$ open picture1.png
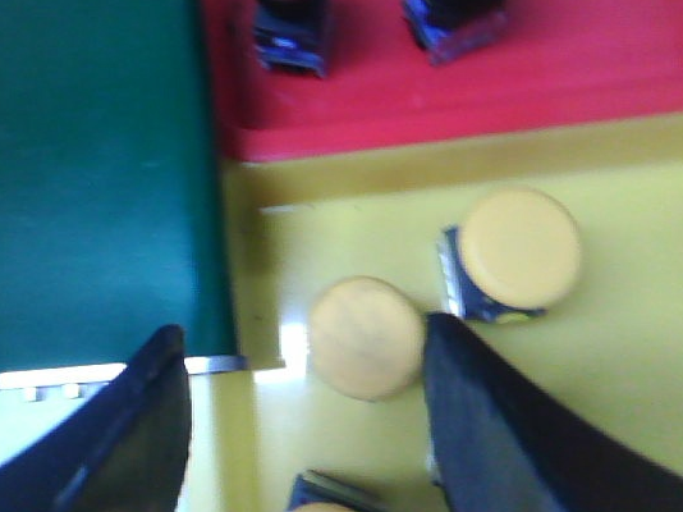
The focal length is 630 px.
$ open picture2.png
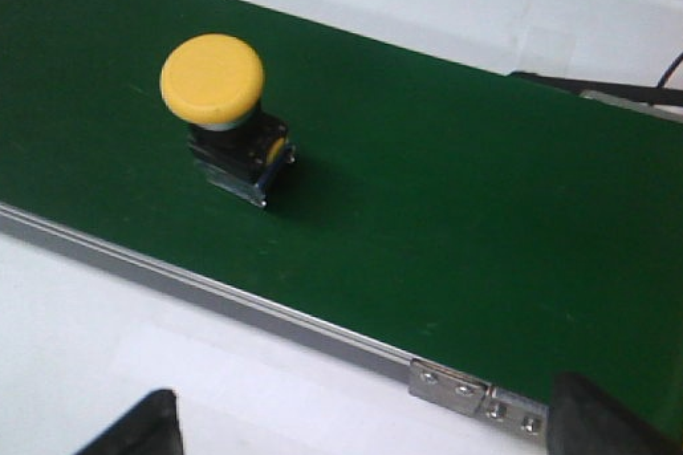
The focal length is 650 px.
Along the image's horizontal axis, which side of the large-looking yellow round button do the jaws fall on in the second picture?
right
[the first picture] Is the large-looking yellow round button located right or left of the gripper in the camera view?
right
